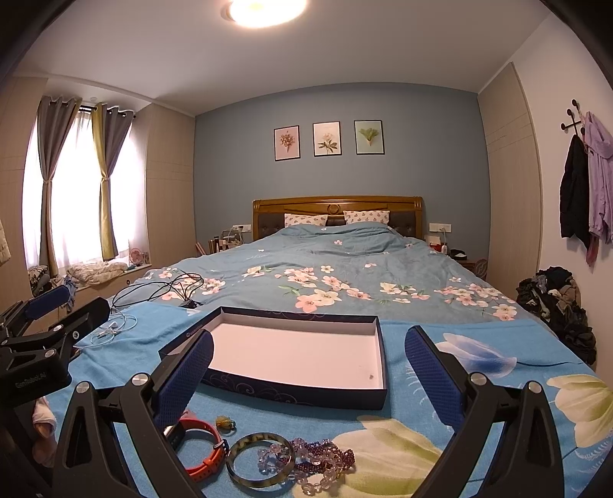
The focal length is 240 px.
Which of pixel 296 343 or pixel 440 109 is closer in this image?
pixel 296 343

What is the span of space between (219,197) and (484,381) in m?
3.01

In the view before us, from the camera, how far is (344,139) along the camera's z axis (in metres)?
2.19

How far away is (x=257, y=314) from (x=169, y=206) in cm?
261.6

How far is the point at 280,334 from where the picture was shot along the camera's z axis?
38.9 cm

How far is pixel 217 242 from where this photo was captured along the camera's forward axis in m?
2.54

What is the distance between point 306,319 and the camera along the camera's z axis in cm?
40.3

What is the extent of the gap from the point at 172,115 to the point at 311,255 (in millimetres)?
2598

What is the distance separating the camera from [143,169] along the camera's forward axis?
76.16 inches

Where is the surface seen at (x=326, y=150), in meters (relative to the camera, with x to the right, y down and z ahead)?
(0.194, -1.208, 2.262)

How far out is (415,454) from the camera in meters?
0.14

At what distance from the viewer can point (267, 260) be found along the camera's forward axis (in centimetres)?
114.4

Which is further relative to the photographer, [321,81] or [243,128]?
[243,128]

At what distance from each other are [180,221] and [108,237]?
97.4cm

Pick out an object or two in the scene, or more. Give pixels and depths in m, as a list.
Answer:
- empty box (295,353): 0.335 m
- blue blanket (268,418): 0.208 m

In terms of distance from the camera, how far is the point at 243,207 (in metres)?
2.64

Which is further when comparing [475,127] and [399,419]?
[475,127]

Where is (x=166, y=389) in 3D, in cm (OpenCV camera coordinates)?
(-4.8, 4.2, 6.1)
